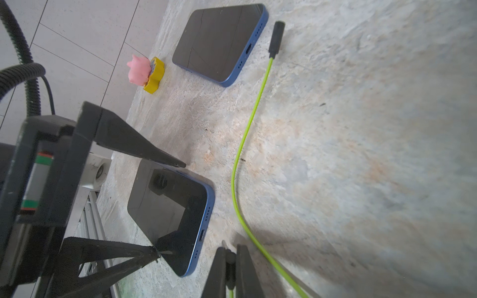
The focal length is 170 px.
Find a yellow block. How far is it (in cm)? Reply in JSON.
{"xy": [151, 86], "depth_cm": 28.6}
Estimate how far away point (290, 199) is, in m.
0.10
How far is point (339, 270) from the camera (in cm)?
7.4
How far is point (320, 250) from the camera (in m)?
0.08
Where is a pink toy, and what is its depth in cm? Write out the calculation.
Location: (139, 65)
Edge pixels: (134, 83), (141, 57)
Size in pixels = √((141 - 134)² + (83 - 57)²) = 27 px
Actual size ≈ 4.2 cm
Depth = focal length · actual size / size in pixels = 170 · 4.2 / 27 = 26.4 cm
